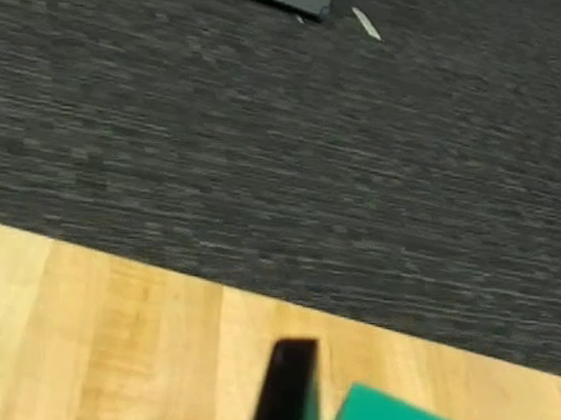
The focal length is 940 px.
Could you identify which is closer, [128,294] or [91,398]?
[91,398]

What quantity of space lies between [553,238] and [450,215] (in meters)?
0.352

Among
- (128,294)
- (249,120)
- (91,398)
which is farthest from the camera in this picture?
(249,120)

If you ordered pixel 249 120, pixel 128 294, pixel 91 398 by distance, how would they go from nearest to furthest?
1. pixel 91 398
2. pixel 128 294
3. pixel 249 120

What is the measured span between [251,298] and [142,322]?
0.057 meters

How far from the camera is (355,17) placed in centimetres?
346.0

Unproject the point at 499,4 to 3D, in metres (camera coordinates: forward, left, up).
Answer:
(4.336, -1.021, 0.960)

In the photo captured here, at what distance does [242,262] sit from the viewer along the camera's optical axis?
6.534 feet

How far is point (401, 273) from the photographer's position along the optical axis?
2.175m

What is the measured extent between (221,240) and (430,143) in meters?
1.000

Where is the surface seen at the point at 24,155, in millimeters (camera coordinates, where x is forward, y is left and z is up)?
(2027, 516, 110)

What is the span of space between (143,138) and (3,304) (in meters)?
1.881

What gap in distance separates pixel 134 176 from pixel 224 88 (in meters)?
0.578

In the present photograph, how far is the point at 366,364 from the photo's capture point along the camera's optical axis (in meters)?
0.431

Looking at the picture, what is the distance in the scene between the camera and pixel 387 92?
3.011m

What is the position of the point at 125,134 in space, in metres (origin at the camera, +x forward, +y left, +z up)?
(2.232, 0.346, 0.170)

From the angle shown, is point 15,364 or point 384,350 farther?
point 384,350

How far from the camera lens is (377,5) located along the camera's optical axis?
3661 millimetres

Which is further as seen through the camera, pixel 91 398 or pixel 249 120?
pixel 249 120

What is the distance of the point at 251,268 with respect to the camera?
6.490ft

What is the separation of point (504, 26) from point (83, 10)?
2.074 metres

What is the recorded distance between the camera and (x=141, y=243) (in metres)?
1.927

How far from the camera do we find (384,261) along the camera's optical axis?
2.189 m
